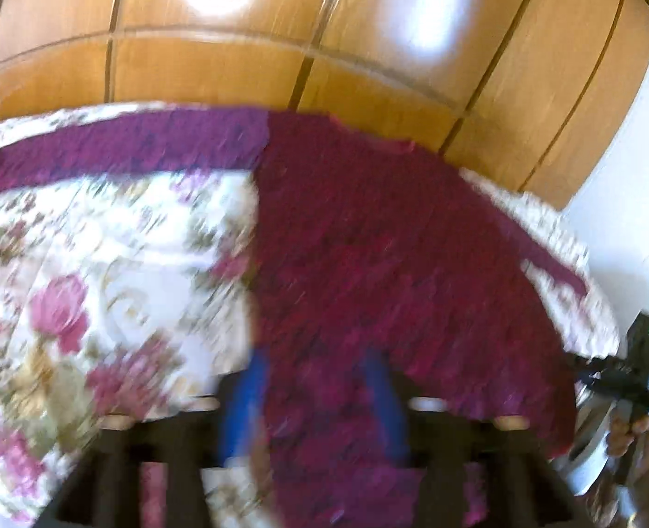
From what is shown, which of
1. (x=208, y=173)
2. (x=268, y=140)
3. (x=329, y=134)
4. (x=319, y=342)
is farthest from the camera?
(x=329, y=134)

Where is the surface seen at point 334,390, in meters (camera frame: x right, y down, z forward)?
(0.006, 0.074, 0.156)

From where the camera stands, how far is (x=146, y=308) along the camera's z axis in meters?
0.15

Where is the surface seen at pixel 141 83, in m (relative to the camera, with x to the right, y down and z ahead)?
(-0.335, -0.345, 0.373)

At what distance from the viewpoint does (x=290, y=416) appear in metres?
0.14

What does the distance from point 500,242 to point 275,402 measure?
36.2 centimetres

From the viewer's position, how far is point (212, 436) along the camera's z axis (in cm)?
6.4

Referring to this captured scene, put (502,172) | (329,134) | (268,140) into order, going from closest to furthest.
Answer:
(268,140), (329,134), (502,172)

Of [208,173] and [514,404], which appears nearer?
[514,404]

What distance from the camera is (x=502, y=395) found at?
188 mm

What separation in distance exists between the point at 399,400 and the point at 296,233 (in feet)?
0.57

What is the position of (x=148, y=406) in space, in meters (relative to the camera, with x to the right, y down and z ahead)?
(-0.092, 0.074, 0.116)

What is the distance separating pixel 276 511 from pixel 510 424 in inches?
4.57

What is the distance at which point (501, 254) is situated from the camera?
330 mm

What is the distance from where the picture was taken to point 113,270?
160 mm

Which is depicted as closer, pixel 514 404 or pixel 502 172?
pixel 514 404

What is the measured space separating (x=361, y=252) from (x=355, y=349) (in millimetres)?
87

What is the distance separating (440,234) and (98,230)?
33.0 cm

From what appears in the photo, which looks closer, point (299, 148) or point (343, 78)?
point (299, 148)

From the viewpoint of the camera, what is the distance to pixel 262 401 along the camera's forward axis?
0.14 metres

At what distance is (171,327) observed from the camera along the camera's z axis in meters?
0.15

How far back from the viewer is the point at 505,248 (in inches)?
13.70

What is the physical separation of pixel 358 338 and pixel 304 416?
6.5cm
